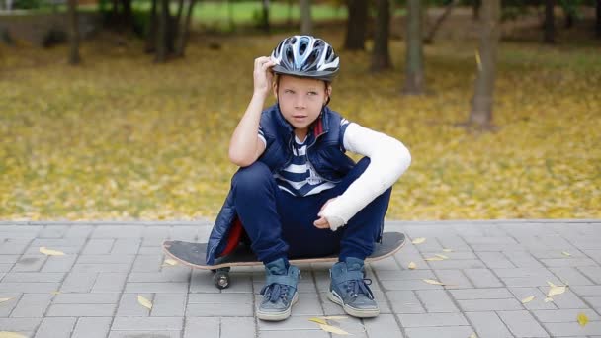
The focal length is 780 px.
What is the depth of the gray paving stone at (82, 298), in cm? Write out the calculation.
Opposite edges: (54, 298), (117, 298)
Physical span ≈ 34.6 cm
Apparent span = 117 − 54 = 63 px
Depth = focal length × physical span / apparent span = 780 × 34.6 / 63 = 428.4 cm
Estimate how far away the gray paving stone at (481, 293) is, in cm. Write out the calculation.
Opposite edges: (452, 294), (510, 293)
Physical span ≈ 33.3 cm
Apparent span = √((510 − 452)² + (294 − 293)²) = 58 px
Depth = focal length × physical span / apparent span = 780 × 33.3 / 58 = 447.8 cm
